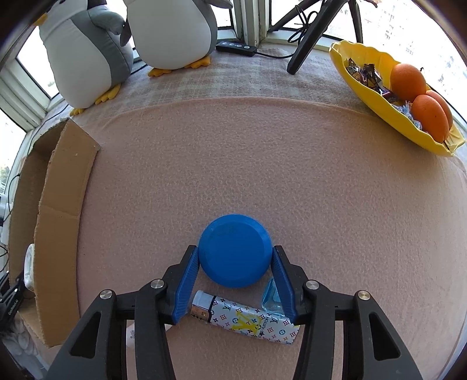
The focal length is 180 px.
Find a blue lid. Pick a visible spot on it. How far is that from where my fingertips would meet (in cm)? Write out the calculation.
Where the fingertips would meet: pixel (235, 253), depth ≈ 12.9 cm
Blue lid: pixel (234, 247), depth ≈ 11.2 cm
Ahead = object depth - fingertip depth = 11.2 - 12.9 = -1.7 cm
Right of the fingertips ≈ -0.1 cm
Down from the fingertips ≈ -0.9 cm
Total distance = √(ahead² + right² + down²) = √((-1.7)² + (-0.1)² + (-0.9)²) = 1.9 cm
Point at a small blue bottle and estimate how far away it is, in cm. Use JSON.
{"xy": [271, 304], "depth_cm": 11.1}
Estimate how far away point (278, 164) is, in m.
0.152
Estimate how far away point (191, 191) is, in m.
0.152
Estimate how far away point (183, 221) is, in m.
0.145
